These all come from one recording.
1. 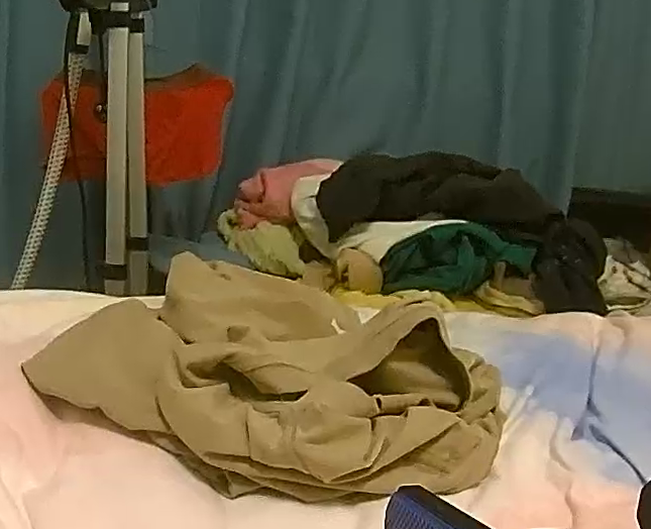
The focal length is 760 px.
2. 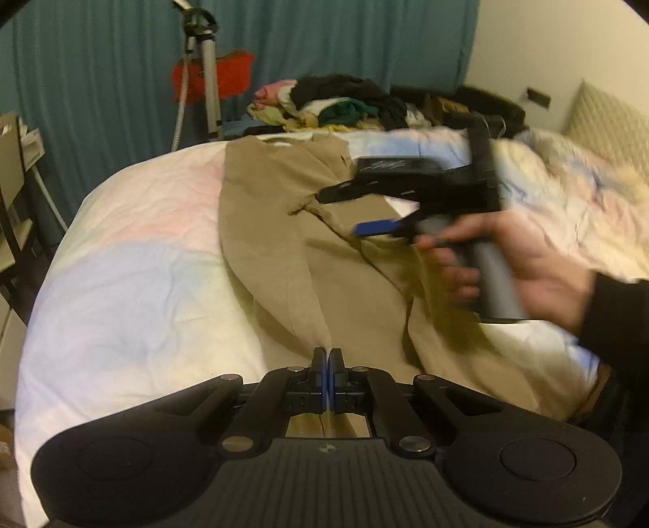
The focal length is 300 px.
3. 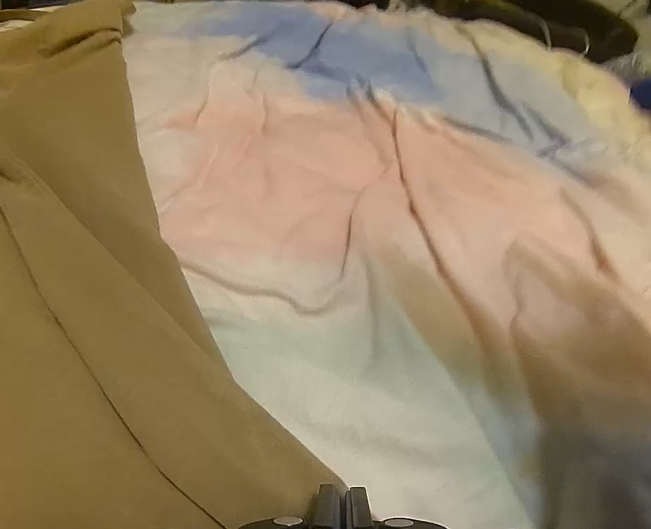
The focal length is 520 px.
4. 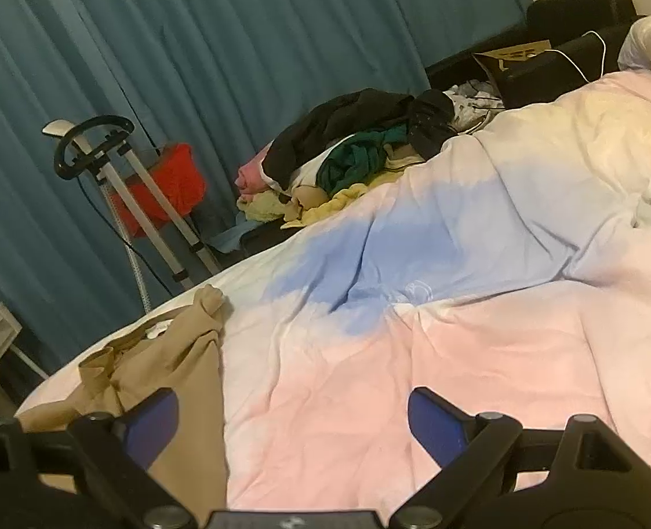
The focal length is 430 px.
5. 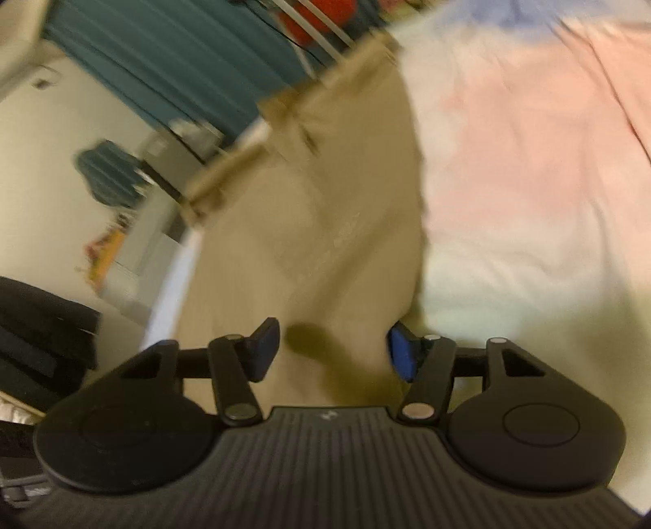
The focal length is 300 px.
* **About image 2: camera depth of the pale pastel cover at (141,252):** 36.4cm
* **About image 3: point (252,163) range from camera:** 30.3cm
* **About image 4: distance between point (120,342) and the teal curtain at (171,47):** 133.5cm
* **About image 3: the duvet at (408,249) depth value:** 27.1cm
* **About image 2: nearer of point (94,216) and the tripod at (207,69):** point (94,216)
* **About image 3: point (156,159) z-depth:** 28.3cm
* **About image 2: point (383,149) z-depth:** 65.7cm
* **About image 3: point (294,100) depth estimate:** 38.6cm
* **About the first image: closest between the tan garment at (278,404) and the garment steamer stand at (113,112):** the tan garment
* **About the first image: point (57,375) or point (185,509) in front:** point (185,509)
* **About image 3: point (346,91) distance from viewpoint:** 42.3cm
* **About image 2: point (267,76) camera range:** 138.9cm
